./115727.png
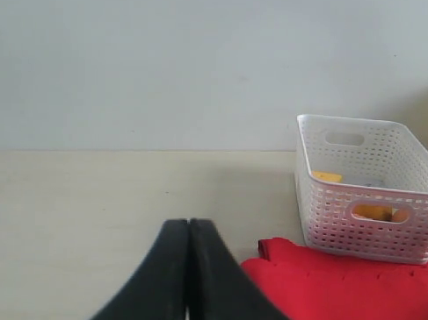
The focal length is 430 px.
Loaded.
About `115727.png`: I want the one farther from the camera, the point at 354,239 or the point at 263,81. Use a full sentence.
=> Of the pair the point at 354,239 and the point at 263,81, the one farther out is the point at 263,81.
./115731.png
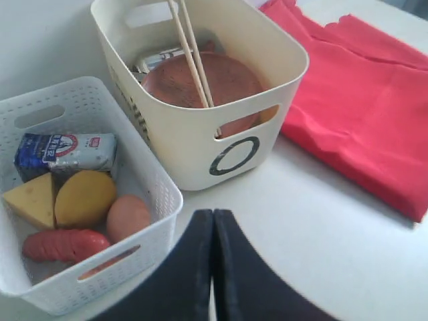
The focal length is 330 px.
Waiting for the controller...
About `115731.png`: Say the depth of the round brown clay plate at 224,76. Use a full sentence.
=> Relative to the camera, the round brown clay plate at 224,76 sits at a depth of 40 cm.
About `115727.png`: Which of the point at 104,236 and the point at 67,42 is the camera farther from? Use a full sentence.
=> Comparing the point at 67,42 and the point at 104,236, the more distant object is the point at 67,42.
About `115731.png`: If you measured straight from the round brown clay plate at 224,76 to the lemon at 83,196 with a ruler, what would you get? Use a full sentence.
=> A string stretched from the round brown clay plate at 224,76 to the lemon at 83,196 would measure 21 cm.
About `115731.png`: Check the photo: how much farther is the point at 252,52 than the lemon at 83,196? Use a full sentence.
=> The depth of the point at 252,52 minus the depth of the lemon at 83,196 comes out to 8 cm.
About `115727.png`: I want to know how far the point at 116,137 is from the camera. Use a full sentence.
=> The distance between the lens and the point at 116,137 is 72 cm.
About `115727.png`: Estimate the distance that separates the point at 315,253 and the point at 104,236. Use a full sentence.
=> A straight line from the point at 315,253 to the point at 104,236 would be 24 cm long.
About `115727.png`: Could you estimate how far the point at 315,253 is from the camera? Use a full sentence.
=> The camera sees the point at 315,253 at a depth of 49 cm.
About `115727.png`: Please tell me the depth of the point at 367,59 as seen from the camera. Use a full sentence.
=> The z-distance from the camera to the point at 367,59 is 68 cm.
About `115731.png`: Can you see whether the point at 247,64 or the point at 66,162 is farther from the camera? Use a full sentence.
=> Between the point at 247,64 and the point at 66,162, the greater distance from the camera belongs to the point at 247,64.
